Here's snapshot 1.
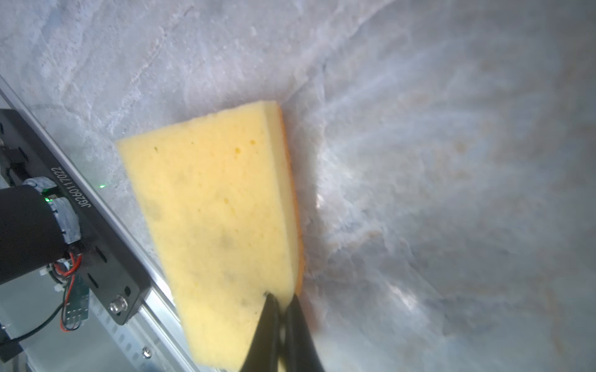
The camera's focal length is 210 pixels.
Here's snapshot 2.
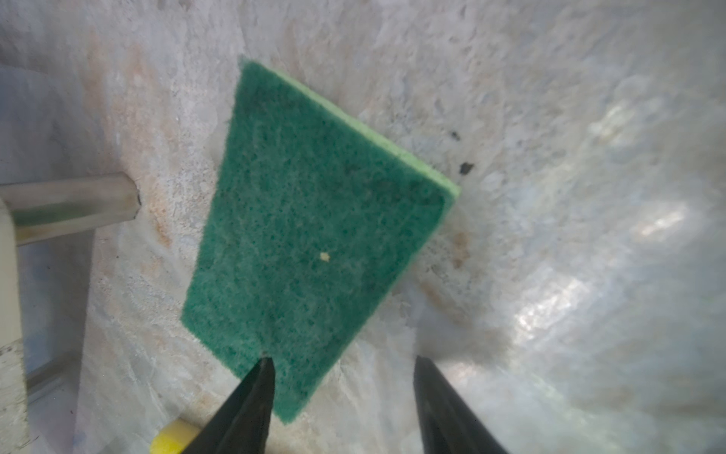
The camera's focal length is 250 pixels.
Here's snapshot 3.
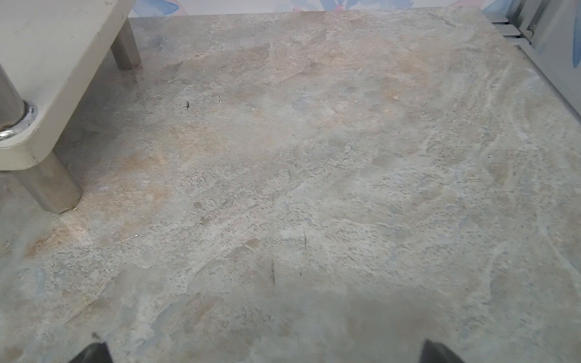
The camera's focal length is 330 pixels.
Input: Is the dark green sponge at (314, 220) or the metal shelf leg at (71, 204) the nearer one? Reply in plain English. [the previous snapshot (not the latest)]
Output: Comparing the dark green sponge at (314, 220) and the metal shelf leg at (71, 204), the smaller distance from the camera belongs to the dark green sponge.
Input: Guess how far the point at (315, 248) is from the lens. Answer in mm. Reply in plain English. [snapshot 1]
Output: The picture puts the point at (315, 248) at a depth of 96 mm.
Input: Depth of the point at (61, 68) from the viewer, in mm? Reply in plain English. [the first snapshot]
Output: Measured from the camera, the point at (61, 68) is 142 mm away.
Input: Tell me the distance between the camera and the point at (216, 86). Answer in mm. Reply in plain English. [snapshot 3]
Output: The depth of the point at (216, 86) is 294 mm.
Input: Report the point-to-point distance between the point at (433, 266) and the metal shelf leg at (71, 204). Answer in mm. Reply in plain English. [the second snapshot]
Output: As the crow flies, the point at (433, 266) to the metal shelf leg at (71, 204) is 160 mm.
